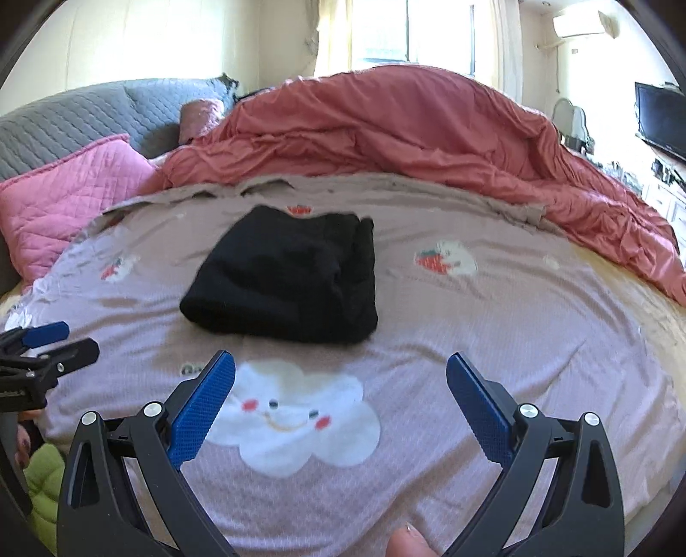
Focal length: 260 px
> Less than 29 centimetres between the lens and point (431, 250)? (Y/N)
N
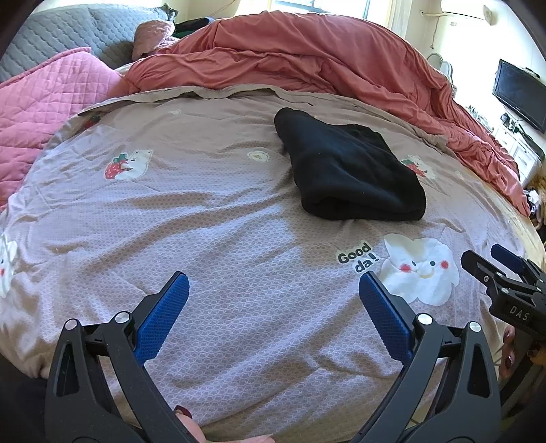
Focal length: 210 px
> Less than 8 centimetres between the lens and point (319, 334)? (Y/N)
N
